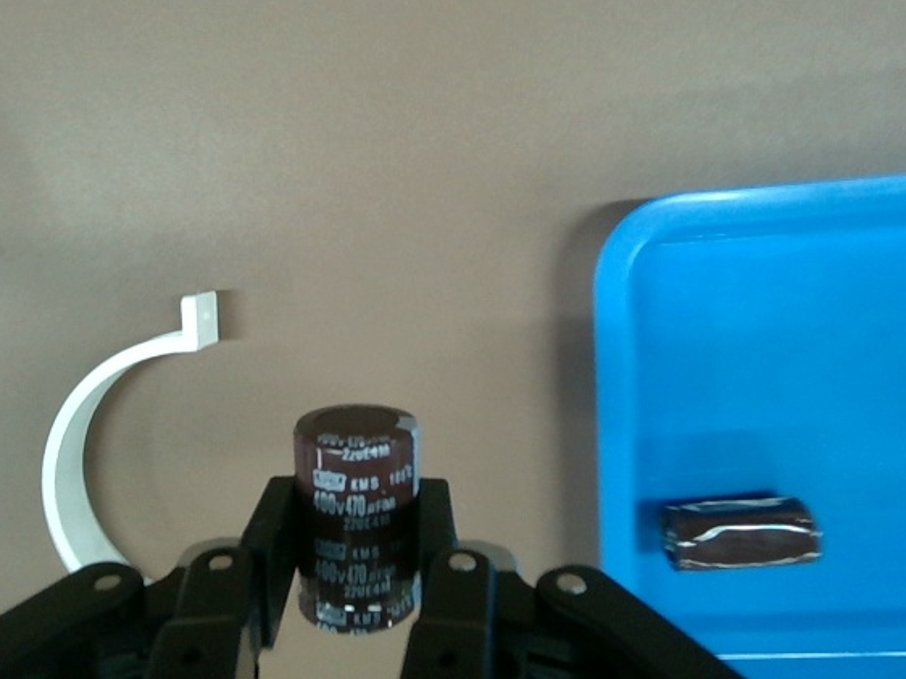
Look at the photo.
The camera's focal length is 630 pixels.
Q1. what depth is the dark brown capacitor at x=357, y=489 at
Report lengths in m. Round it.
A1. Looks like 0.13 m.

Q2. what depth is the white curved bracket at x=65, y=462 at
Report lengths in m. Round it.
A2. Looks like 0.31 m.

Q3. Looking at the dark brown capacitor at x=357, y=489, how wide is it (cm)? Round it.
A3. About 3 cm across.

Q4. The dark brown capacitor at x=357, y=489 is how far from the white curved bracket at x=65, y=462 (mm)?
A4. Straight line: 236 mm.

